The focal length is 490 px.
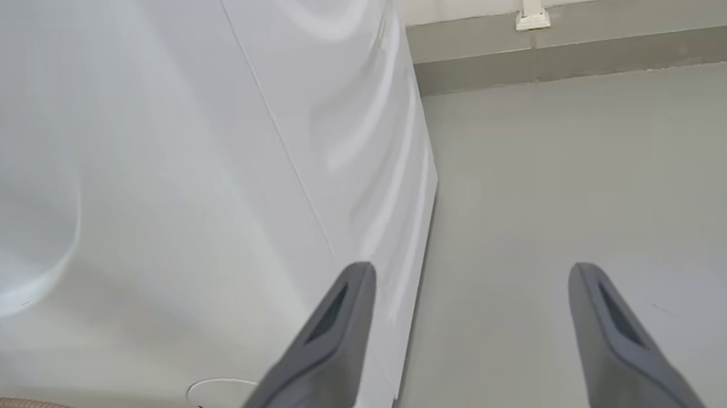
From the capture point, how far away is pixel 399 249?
514mm

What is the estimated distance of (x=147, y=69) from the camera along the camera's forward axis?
0.768 ft

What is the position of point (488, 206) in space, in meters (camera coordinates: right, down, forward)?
(0.172, 0.005, 0.659)

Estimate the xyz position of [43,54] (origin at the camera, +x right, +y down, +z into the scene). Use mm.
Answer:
(-143, -68, 244)

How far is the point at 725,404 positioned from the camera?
0.365 m

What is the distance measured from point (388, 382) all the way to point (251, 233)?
23.5 centimetres

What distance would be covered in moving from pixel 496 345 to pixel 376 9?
1.183 feet

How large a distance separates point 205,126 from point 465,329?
14.52 inches

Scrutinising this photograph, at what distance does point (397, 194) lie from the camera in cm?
51.8

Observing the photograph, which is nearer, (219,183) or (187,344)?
(219,183)

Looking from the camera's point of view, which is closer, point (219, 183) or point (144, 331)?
point (219, 183)

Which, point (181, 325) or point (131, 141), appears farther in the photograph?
point (181, 325)

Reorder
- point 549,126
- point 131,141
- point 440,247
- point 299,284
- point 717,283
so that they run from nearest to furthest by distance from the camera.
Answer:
point 131,141
point 299,284
point 717,283
point 440,247
point 549,126

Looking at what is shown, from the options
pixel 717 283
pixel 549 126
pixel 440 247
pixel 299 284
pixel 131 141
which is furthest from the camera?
pixel 549 126

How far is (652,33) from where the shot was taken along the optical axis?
0.792m

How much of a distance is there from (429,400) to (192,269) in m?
0.268

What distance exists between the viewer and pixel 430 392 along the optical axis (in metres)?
0.476

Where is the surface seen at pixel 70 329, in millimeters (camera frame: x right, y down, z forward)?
(-212, 92, 398)

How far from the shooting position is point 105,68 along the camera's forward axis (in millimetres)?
239

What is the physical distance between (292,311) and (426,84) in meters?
0.707

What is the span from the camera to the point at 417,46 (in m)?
0.989

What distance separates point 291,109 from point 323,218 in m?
0.078

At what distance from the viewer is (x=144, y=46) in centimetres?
22.7
